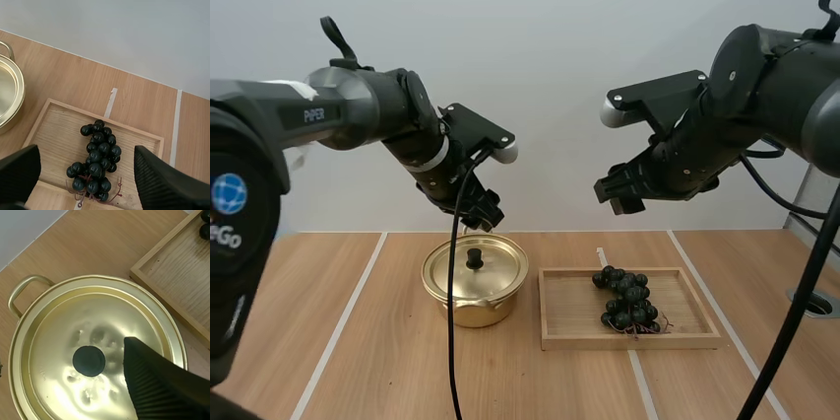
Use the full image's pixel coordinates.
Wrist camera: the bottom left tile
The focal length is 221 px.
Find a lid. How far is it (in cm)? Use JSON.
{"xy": [69, 326], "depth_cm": 22.0}
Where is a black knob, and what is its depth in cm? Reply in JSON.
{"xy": [88, 361], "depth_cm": 18.4}
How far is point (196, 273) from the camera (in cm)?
27.7
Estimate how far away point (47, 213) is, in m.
0.329
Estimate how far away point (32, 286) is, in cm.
32.8
